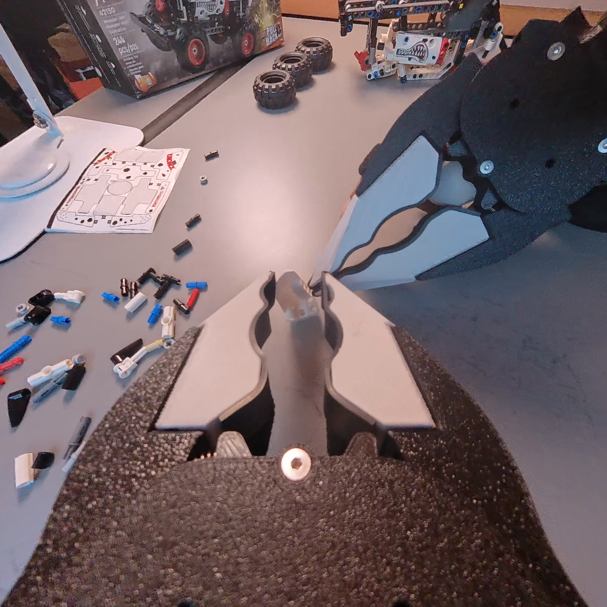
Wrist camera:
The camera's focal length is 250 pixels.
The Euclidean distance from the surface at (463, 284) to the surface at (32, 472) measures 31.0 centimetres.
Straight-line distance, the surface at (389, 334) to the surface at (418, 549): 6.0 centimetres.
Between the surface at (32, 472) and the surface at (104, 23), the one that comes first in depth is the surface at (32, 472).
